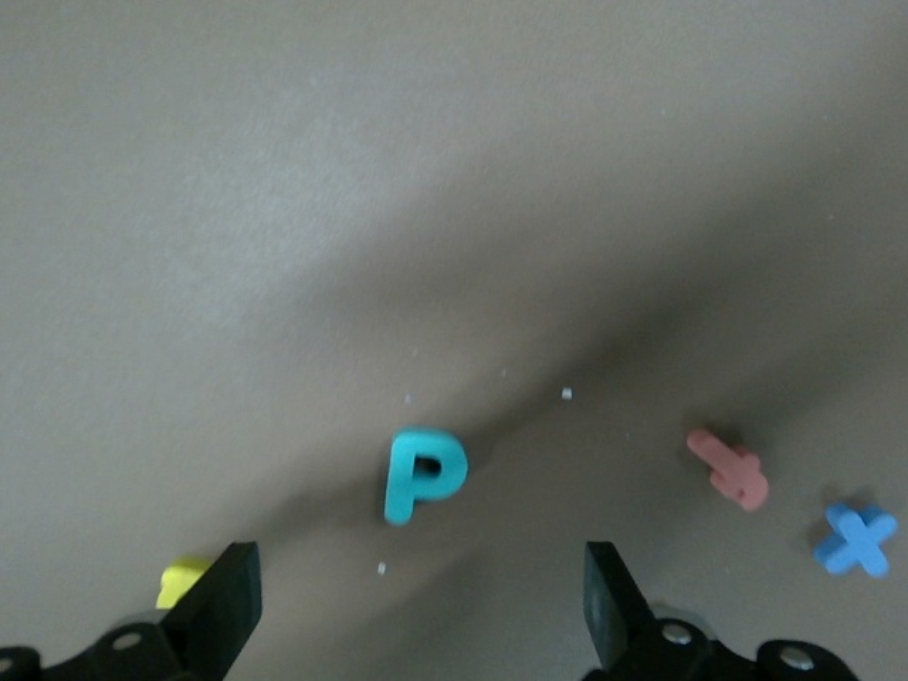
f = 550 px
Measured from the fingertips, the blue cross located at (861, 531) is 16.5 cm away.
